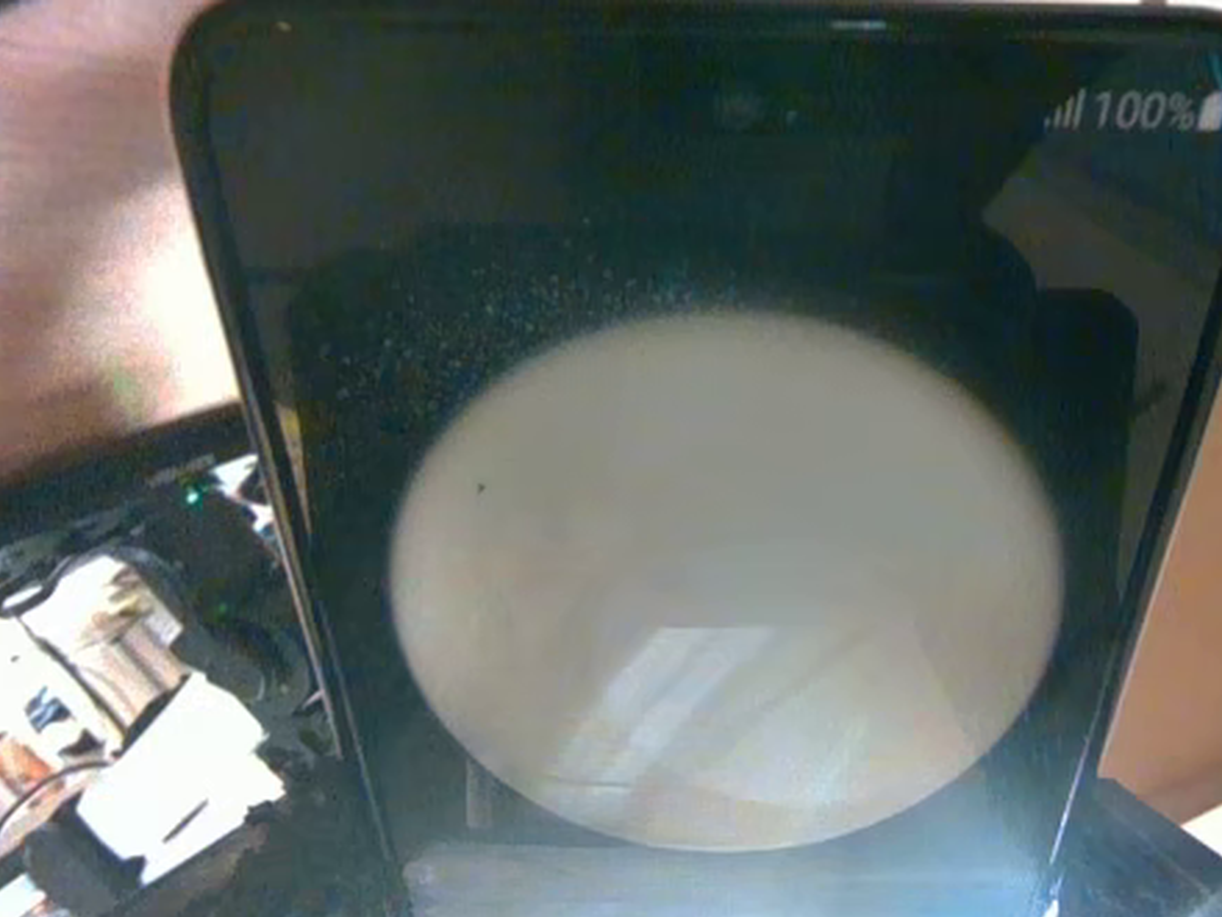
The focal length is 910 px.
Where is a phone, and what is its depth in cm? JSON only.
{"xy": [731, 293], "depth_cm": 6.5}
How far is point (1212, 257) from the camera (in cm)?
6.4
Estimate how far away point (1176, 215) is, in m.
0.063
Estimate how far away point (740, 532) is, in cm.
7.3
